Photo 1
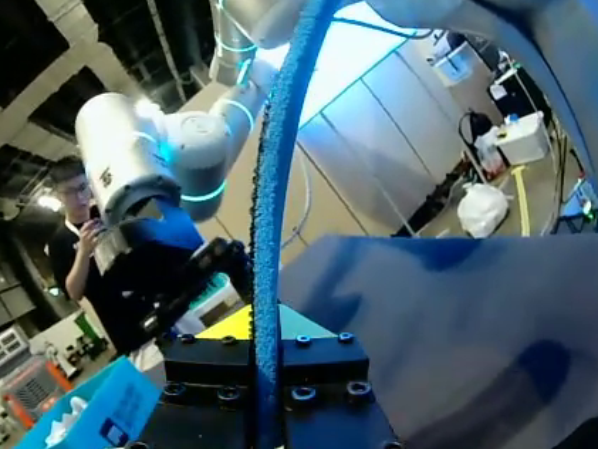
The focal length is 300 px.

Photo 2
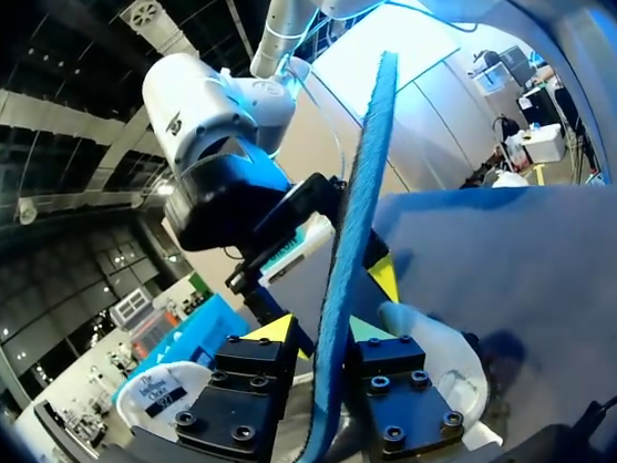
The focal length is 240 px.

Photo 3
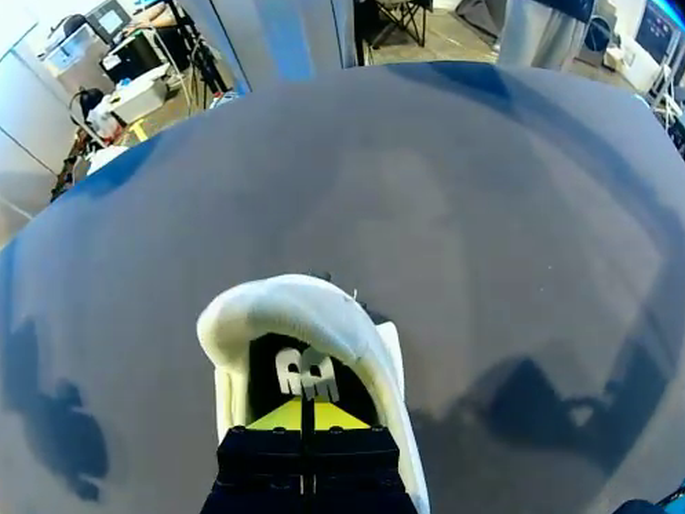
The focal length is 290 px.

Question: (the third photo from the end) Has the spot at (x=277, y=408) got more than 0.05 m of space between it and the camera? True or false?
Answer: True

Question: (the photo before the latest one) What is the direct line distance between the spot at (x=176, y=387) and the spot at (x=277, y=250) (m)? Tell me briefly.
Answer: Roughly 0.13 m.

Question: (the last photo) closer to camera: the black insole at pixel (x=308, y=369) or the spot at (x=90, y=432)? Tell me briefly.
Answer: Closer: the black insole at pixel (x=308, y=369)

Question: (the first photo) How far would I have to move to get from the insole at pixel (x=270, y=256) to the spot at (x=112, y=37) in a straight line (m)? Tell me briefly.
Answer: Straight line: 5.23 m.

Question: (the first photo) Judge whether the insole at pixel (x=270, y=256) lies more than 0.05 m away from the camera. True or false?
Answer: True

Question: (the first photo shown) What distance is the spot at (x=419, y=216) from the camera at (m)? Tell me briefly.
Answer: Roughly 2.39 m.

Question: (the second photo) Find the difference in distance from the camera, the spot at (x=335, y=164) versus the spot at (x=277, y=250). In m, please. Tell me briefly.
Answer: Approximately 1.86 m.

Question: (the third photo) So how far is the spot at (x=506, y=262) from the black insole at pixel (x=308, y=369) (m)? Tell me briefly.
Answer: Best guess: 0.17 m.

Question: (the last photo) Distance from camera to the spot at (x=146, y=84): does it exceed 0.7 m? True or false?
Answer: True

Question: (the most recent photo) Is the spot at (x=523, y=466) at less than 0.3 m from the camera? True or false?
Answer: True

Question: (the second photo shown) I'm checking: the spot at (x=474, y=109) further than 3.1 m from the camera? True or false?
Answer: False

